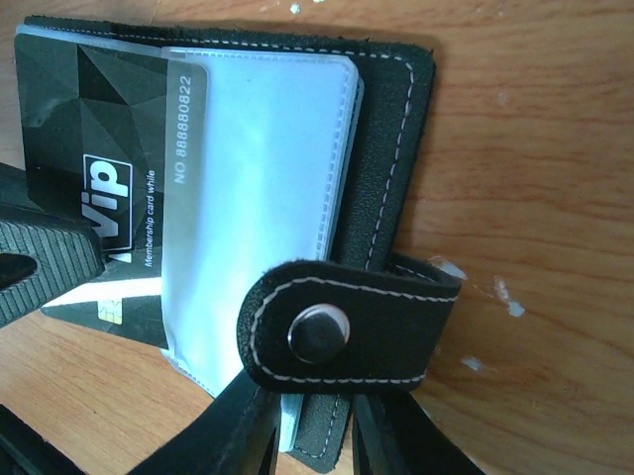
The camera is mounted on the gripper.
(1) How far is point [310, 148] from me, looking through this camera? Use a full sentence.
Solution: The distance from the camera to point [310, 148] is 3.2 in.
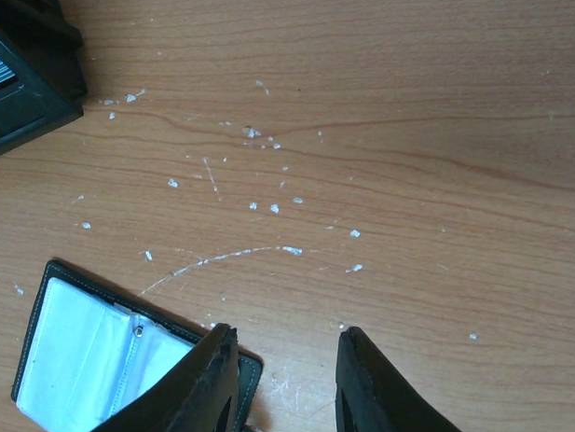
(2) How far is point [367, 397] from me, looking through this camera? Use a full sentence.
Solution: The distance from the camera to point [367, 397] is 2.5 in.
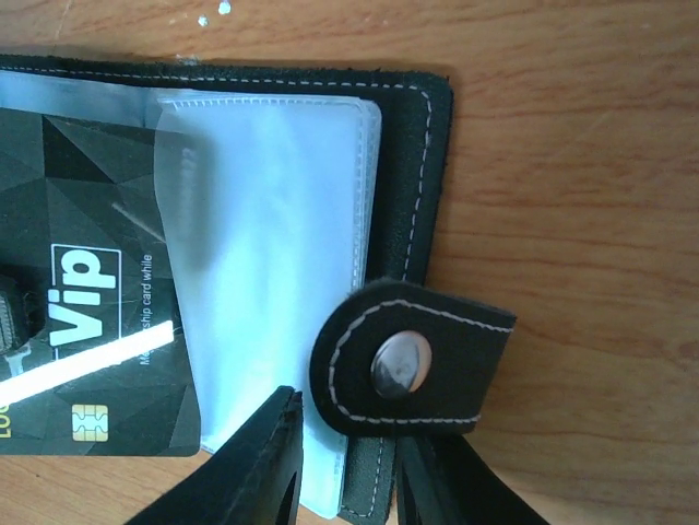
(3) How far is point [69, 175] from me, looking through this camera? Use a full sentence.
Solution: The distance from the camera to point [69, 175] is 3.7 in.
